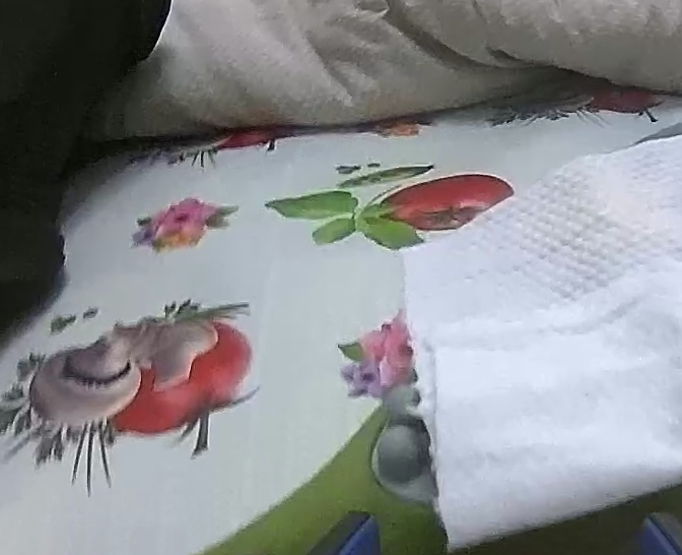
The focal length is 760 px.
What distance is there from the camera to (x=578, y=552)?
210 mm

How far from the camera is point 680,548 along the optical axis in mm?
105

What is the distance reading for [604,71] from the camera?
1.525ft

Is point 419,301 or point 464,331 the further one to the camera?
point 419,301

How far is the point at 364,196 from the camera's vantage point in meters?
0.411

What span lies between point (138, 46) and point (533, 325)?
0.360 meters

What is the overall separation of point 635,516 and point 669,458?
0.213 ft

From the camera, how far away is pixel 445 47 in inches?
18.72

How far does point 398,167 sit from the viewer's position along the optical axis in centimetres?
44.0

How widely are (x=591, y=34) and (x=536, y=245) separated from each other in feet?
0.898

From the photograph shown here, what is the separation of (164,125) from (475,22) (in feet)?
0.713

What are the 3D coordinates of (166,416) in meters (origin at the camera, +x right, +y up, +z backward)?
(-0.068, -0.051, -0.285)

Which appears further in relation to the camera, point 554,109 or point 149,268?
point 554,109

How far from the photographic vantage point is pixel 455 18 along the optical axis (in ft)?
1.517

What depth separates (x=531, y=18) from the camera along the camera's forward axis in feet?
1.482

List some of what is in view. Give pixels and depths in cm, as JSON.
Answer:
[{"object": "green plush stem", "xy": [270, 518], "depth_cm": 20.5}, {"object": "white tissue", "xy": [676, 315], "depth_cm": 18.5}]

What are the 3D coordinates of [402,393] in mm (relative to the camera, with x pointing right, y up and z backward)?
(17, -33, -215)

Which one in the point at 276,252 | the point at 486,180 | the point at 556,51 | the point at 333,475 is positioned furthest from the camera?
the point at 556,51
